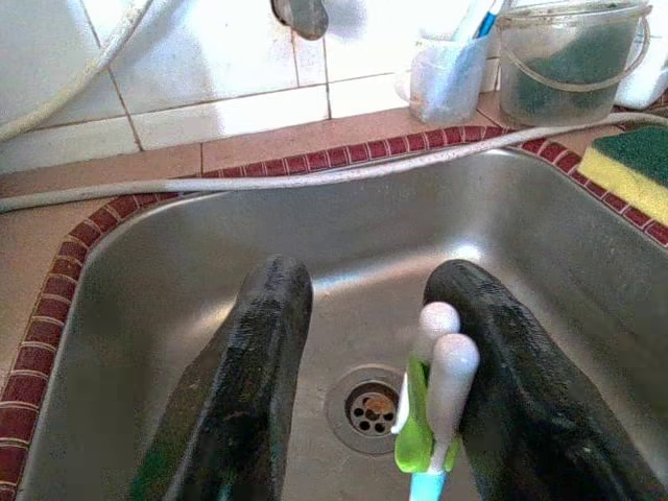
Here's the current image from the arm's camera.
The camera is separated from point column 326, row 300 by 17 in.
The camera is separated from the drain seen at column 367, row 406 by 14 in.
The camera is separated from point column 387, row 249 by 17 in.
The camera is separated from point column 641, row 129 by 13 in.
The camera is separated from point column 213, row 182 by 14 in.
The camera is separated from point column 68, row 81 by 13 in.
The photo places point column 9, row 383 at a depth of 8 in.
